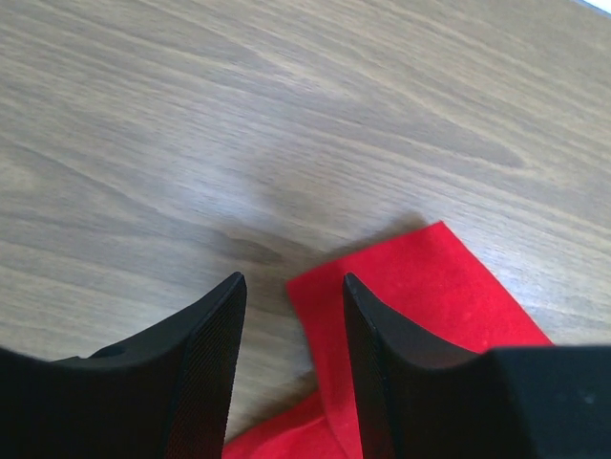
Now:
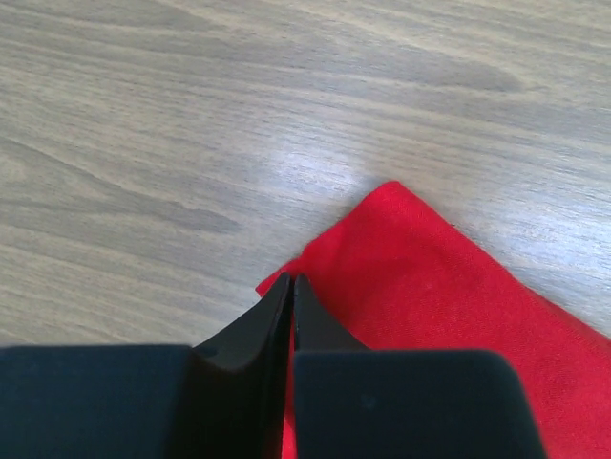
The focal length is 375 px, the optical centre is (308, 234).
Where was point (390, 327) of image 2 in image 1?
hidden
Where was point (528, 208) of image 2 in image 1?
[521, 258]
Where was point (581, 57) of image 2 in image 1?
[563, 151]
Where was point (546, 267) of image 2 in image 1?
[530, 304]
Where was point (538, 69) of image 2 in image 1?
[536, 154]
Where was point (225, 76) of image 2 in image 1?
[286, 119]
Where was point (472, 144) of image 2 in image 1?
[486, 205]
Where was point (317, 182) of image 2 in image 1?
[361, 223]
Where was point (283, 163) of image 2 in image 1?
[332, 203]
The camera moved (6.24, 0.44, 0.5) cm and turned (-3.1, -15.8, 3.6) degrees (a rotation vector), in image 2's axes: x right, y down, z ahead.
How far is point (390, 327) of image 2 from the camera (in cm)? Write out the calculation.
Match in image 1: hidden, so can't triangulate
Depth by eye ≈ 14.2 cm
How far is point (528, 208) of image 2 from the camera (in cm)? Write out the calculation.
Match in image 1: (521, 258)
Lens distortion: small
Corrected for the turn = (521, 258) rotated by (3.1, 15.8, -3.6) degrees = (689, 220)
Shift in x = 689 − 528 = 161 px
Pixels from centre = 689 − 308 = 381 px
Depth = (focal length × move right − pixels from centre × move ahead) / shift = (375 × 6.24 − 381 × 0.5) / 161 = (2340 − 190.5) / 161 = 2149.5 / 161 = 13.4 cm
